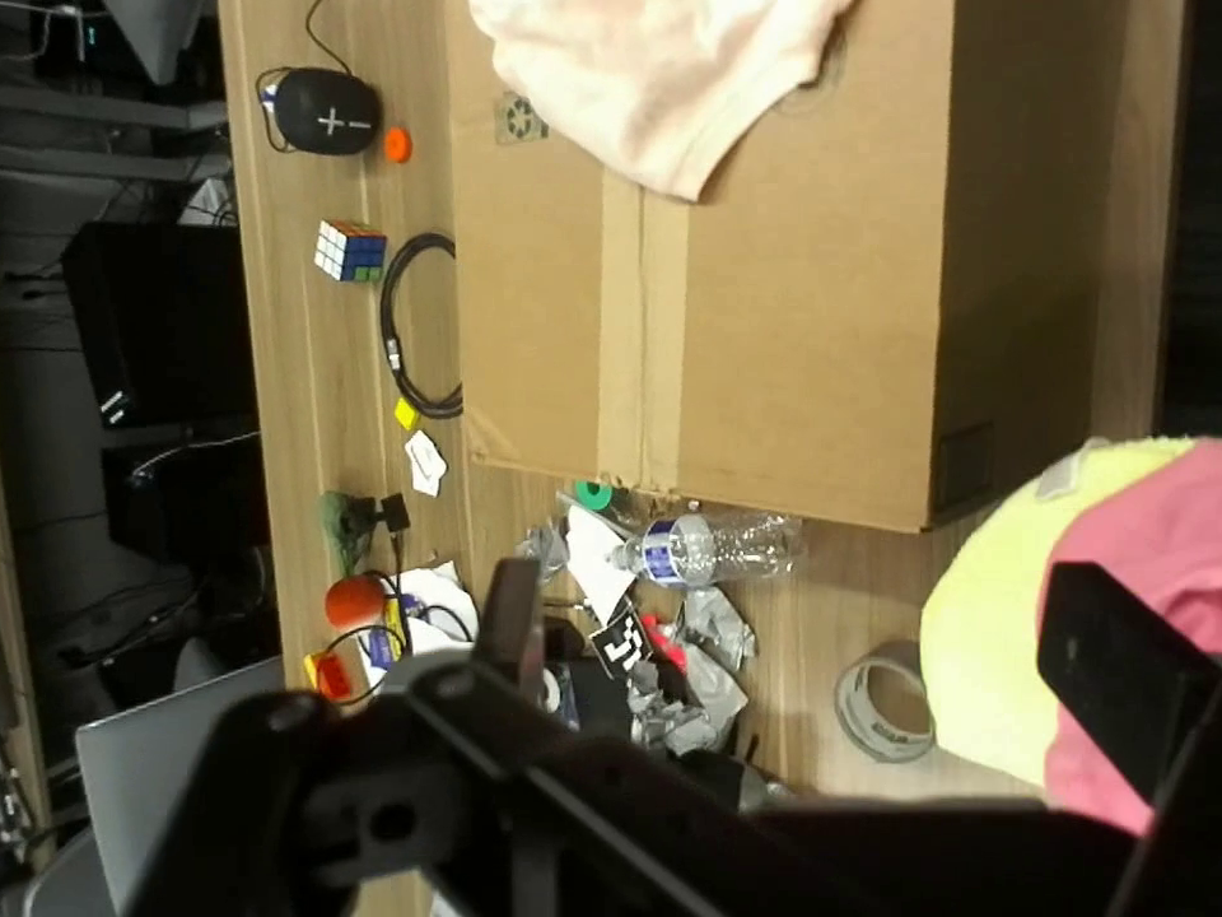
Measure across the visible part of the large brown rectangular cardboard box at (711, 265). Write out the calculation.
Real size ≈ 42.4 cm
Edge pixels: (458, 265), (1097, 265)
Size in the image = 1097 - 458 = 639 px
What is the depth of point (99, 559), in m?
3.223
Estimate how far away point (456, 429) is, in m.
1.124
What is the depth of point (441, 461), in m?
1.155
